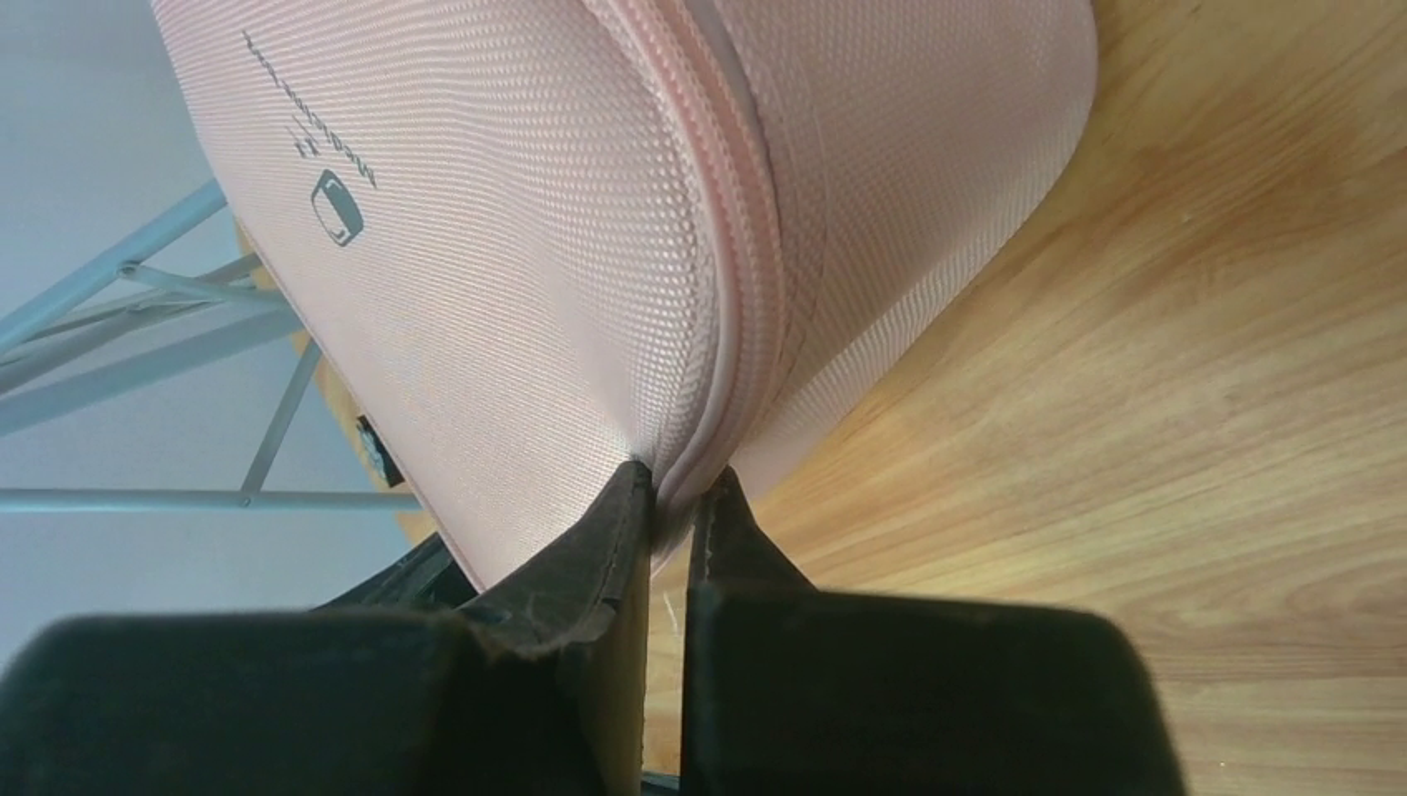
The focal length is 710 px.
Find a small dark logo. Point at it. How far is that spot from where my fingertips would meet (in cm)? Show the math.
Where the fingertips would meet: at (667, 480), depth ≈ 14.9 cm
Small dark logo: at (334, 206), depth ≈ 19.1 cm
Forward = object depth - fingertip depth = 19.1 - 14.9 = 4.2 cm
Right of the fingertips ≈ -9.2 cm
Down from the fingertips ≈ -6.9 cm
Total distance = √(forward² + right² + down²) = √(4.2² + (-9.2)² + (-6.9)²) = 12.2 cm
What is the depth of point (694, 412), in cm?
11.1
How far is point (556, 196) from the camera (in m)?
0.114
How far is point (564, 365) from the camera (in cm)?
14.3
